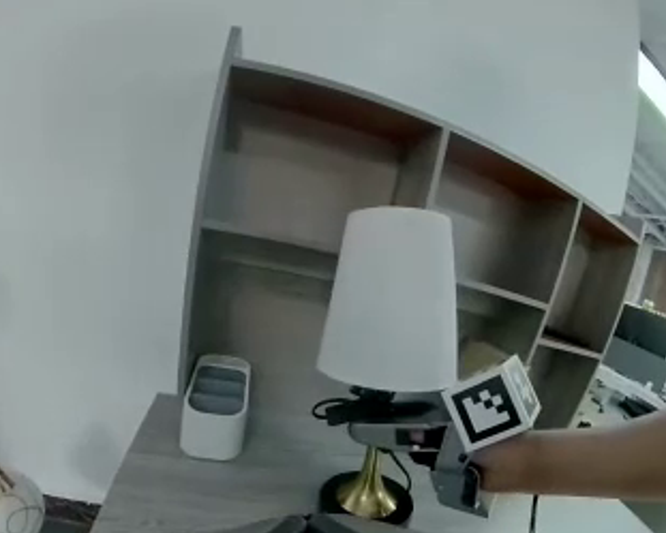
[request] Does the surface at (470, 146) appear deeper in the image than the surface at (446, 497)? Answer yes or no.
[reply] Yes.
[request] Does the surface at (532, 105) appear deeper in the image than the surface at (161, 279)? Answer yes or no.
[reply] Yes.
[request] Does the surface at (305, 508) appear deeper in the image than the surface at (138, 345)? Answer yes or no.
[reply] No.
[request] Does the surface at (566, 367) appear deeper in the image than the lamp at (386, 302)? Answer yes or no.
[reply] Yes.
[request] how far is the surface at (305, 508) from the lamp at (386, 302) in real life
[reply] Approx. 30.5 centimetres.
